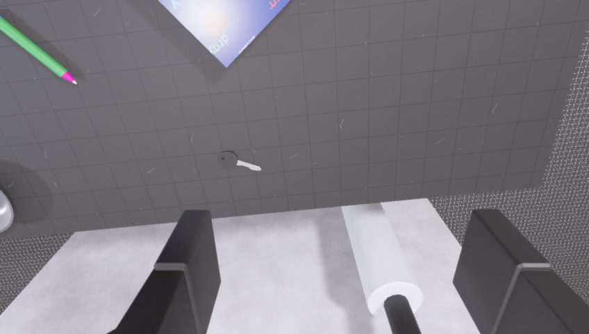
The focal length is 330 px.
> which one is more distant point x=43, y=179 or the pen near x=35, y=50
point x=43, y=179
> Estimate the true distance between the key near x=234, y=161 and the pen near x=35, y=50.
9.5 inches
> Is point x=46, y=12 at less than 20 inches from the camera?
yes
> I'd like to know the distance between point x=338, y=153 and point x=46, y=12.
14.0 inches
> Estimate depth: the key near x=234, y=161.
16.5 inches
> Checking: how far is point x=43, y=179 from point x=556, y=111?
26.1 inches
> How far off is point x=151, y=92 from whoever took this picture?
14.9 inches
